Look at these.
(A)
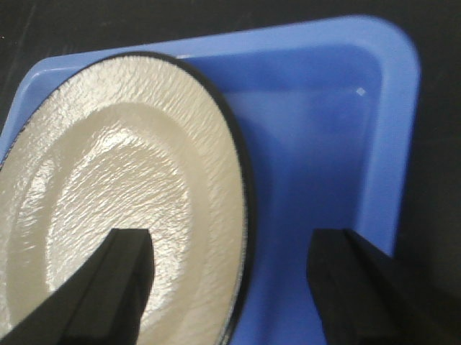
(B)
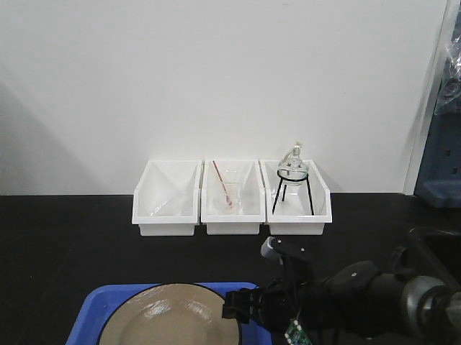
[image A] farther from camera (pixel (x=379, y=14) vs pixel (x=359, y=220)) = pixel (x=379, y=14)
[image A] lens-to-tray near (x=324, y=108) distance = 21.7 centimeters
